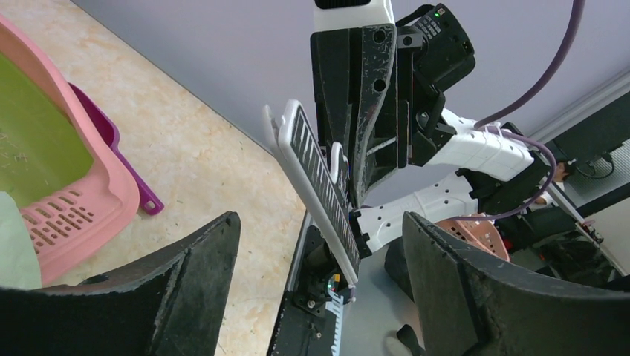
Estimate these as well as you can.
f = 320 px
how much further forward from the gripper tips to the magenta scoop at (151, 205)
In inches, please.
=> 7.6
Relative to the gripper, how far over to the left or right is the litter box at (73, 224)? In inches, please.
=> 9.8 left
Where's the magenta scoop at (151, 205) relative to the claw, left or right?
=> left
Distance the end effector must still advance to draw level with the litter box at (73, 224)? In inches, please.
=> 3.5
